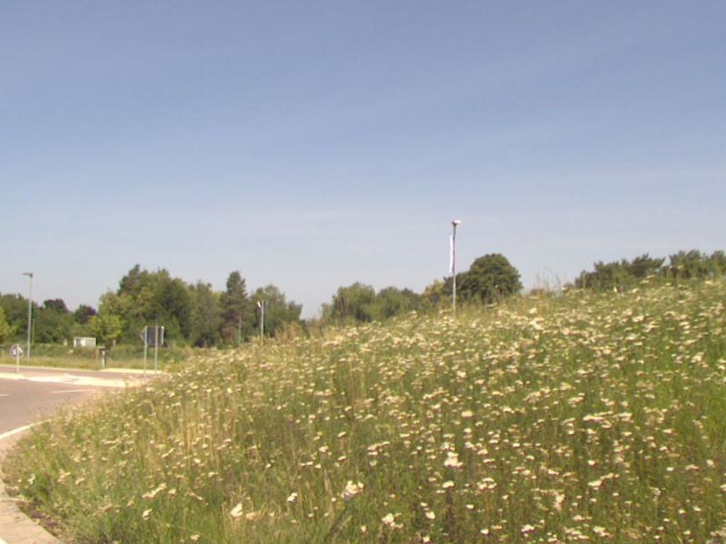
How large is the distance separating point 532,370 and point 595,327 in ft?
7.32

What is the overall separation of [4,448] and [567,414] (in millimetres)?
7369

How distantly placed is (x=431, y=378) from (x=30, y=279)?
46426 millimetres

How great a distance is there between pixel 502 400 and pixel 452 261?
30701mm

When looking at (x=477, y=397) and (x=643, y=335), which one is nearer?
(x=477, y=397)

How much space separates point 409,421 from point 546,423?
3.40ft

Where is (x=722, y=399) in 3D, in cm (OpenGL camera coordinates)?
(214, -74, -522)

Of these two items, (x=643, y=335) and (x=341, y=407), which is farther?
(x=643, y=335)

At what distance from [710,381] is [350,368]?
355 centimetres

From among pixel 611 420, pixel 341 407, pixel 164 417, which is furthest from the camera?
pixel 164 417

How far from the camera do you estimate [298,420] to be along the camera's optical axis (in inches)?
263

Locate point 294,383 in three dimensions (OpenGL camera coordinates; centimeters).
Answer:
(-57, -90, -703)

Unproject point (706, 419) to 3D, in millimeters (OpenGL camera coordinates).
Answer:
(2111, -886, -5367)

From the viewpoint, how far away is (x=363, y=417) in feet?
20.1

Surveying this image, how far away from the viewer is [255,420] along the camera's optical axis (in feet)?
22.1

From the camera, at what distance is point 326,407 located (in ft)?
19.9

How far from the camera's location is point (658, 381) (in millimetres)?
5370

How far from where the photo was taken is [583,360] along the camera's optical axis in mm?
6555

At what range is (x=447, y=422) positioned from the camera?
620 cm

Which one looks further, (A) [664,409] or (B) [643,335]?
(B) [643,335]

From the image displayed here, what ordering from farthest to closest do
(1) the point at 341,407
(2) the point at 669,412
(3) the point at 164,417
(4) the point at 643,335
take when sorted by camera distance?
(3) the point at 164,417, (4) the point at 643,335, (1) the point at 341,407, (2) the point at 669,412

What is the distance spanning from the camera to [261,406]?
6560 millimetres

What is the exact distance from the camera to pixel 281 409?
6865mm
